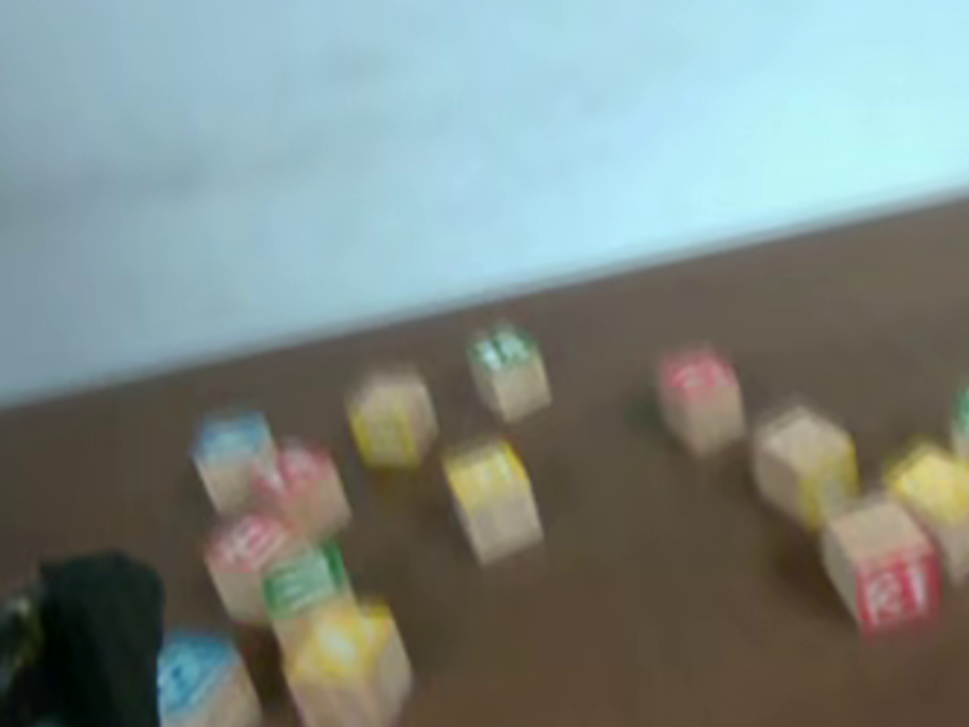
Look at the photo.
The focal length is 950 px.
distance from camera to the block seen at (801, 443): 40.1cm
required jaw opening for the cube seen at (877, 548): 3.7cm
